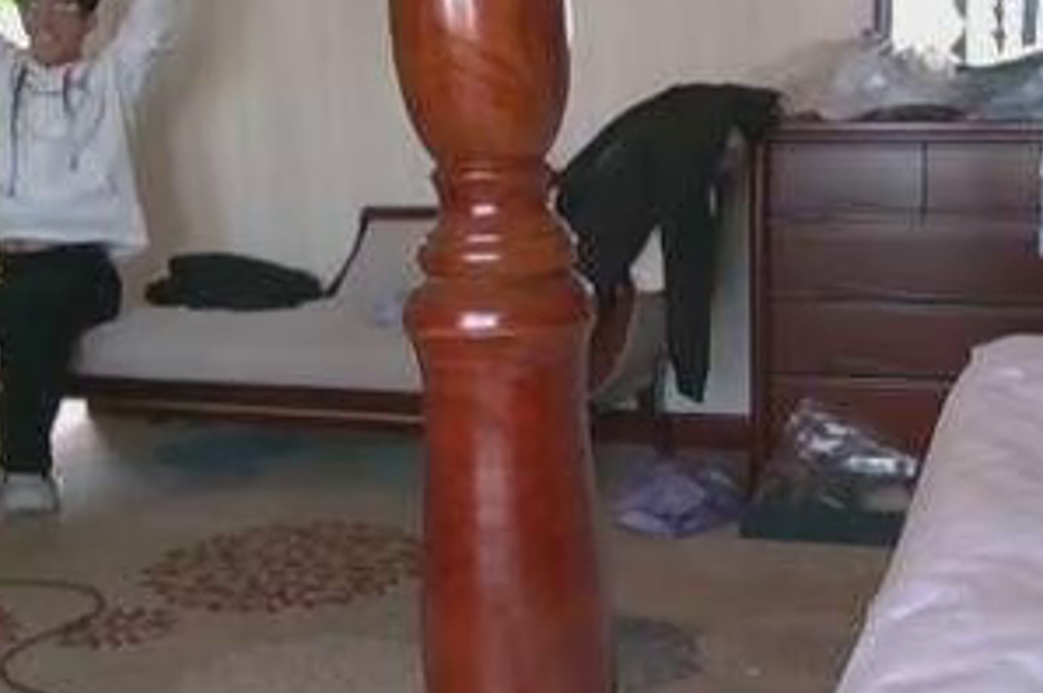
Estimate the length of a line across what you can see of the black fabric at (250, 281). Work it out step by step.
Physical span ≈ 44.0 cm
Opposite edges: (155, 281), (316, 281)
Apparent span = 316 - 155 = 161 px
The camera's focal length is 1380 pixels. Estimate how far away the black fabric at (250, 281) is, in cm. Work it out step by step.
Depth = focal length * physical span / apparent span = 1380 * 44.0 / 161 = 377.1 cm
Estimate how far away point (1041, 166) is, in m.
3.028
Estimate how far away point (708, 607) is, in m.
2.618
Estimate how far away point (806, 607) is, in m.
2.622
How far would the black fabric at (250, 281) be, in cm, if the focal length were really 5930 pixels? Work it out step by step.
Depth = focal length * physical span / apparent span = 5930 * 44.0 / 161 = 1620.6 cm
